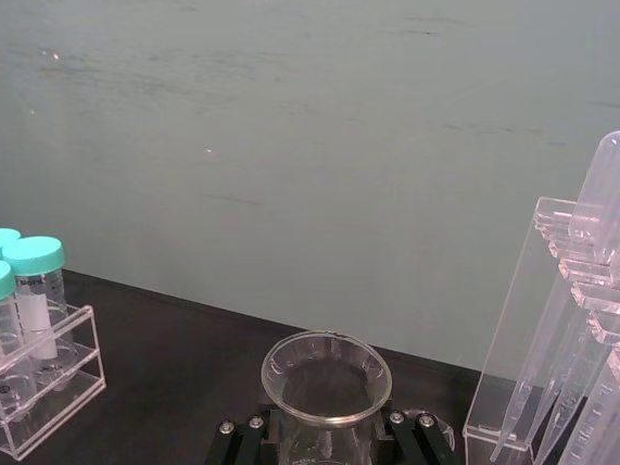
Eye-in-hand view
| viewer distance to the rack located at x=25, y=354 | 25.8 centimetres |
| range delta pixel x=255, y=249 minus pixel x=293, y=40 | 17.6 centimetres |
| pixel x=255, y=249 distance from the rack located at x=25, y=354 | 58.3 centimetres |
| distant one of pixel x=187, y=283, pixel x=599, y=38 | Pixel x=187, y=283 |
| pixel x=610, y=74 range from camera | 55.7 centimetres |
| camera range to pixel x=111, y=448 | 28.2 centimetres |
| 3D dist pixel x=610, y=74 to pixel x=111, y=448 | 68.8 centimetres |
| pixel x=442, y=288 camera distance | 75.9 centimetres |
